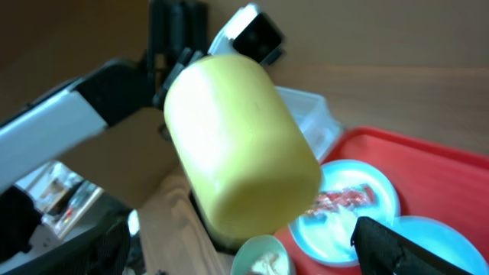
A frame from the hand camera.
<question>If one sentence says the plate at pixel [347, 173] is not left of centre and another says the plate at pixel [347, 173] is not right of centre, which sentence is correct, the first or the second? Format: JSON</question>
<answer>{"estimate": "the first"}</answer>
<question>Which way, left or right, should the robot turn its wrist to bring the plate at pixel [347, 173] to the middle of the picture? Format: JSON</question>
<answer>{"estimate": "right"}</answer>
